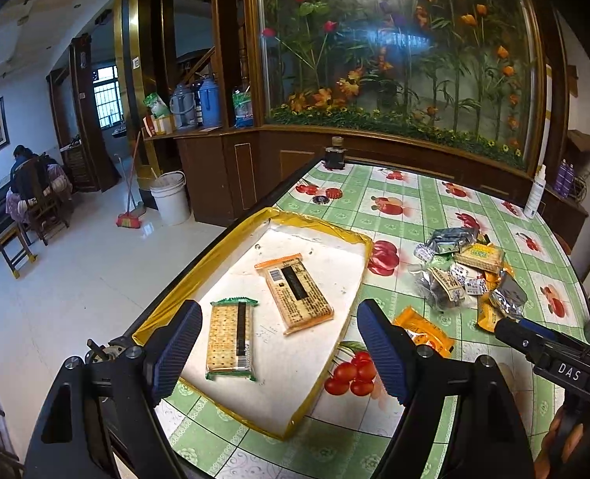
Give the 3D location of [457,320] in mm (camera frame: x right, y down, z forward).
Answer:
(221, 109, 257)

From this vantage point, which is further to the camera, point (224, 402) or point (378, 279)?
point (378, 279)

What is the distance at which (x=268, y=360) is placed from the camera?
232 mm

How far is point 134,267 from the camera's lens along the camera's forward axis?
4.656 feet

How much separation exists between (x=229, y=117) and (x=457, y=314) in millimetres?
1612

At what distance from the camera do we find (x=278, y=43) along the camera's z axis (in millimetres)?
1096

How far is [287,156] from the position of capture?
1.441 metres

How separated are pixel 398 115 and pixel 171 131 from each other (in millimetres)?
1584

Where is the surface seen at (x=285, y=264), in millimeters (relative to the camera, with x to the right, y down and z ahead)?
(-12, 34, 325)

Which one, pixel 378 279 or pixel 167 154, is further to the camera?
pixel 167 154

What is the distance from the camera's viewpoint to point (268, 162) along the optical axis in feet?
4.968

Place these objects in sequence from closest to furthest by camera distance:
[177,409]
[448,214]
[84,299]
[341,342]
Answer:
[177,409], [341,342], [448,214], [84,299]

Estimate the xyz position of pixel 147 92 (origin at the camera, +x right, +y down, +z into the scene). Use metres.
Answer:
(-1.176, -1.207, 1.415)

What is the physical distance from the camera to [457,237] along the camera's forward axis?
0.337m

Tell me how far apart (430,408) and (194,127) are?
1.813 metres

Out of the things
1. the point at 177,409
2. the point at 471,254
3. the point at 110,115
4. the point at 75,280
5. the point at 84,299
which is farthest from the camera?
the point at 110,115

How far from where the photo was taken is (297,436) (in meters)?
0.165

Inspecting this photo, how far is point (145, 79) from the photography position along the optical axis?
1346mm

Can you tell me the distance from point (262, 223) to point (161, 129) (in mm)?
1713

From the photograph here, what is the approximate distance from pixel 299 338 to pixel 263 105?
4.802ft

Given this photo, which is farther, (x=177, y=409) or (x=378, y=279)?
(x=378, y=279)

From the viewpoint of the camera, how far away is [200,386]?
0.199 meters

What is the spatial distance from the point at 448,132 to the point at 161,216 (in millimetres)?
2180
